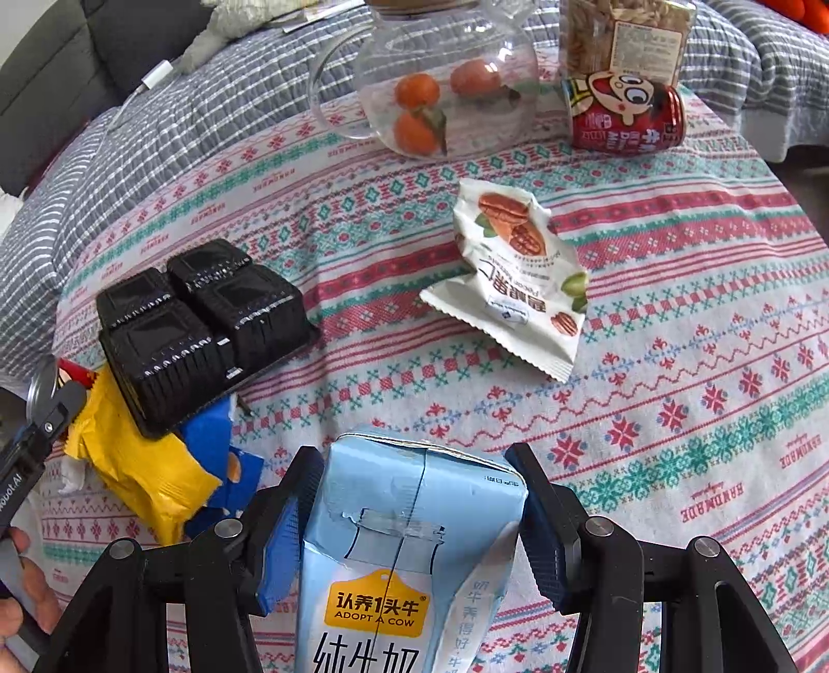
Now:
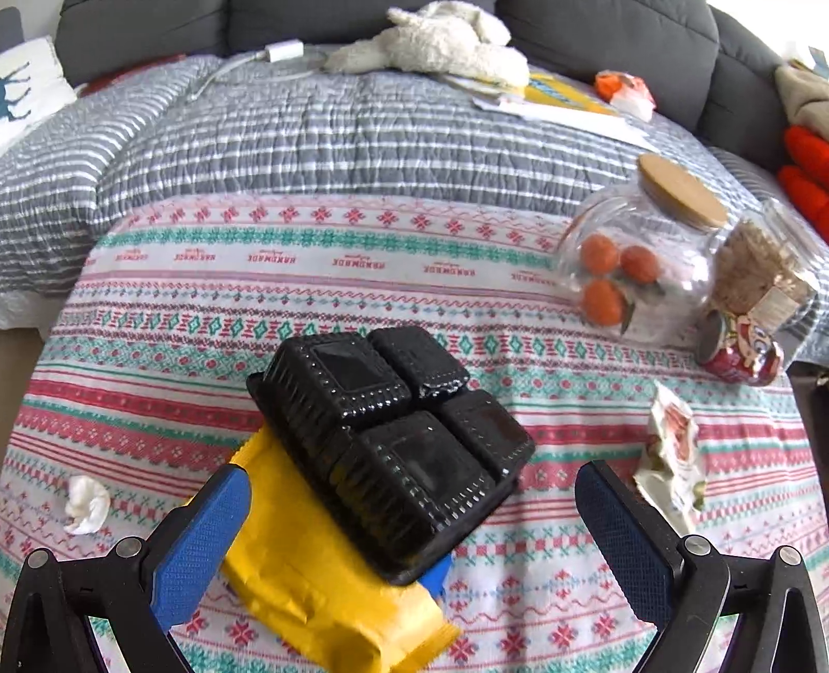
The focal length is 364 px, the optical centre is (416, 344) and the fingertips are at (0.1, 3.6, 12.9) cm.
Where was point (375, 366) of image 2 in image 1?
[154, 282]
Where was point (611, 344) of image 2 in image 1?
[438, 167]
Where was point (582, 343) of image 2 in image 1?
[398, 180]
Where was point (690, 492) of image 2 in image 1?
[558, 291]
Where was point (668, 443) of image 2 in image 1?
[496, 240]
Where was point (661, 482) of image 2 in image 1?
[464, 286]
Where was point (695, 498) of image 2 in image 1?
[571, 298]
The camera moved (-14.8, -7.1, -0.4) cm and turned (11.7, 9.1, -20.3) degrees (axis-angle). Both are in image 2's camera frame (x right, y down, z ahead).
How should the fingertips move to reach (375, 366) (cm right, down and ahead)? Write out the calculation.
Match in image 1: (154, 282)
Lens distortion: too large to triangulate
Depth by eye ≈ 15.2 cm
Right of the camera = (x - centre x) × depth / focal length = (375 - 416) × 15.2 / 364 = -1.7 cm
Down from the camera = (y - centre y) × depth / focal length = (366 - 344) × 15.2 / 364 = 0.9 cm
From the fingertips = (right, down, depth) - fingertips = (-1.7, 0.9, 15.2) - (0.1, 3.6, 12.9) = (-1.8, -2.7, 2.3) cm
Between the fingers? no
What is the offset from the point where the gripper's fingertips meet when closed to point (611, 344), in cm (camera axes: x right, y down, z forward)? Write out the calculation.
Match in image 1: (438, 167)
Lens distortion: too large to triangulate
Depth by eye ≈ 26.9 cm
Right of the camera ≈ 16.1 cm
Down from the camera ≈ 0.0 cm
From the fingertips = (right, down, depth) - fingertips = (16.1, 0.0, 26.9) - (0.1, 3.6, 12.9) = (16.0, -3.6, 14.0) cm
Between the fingers? no
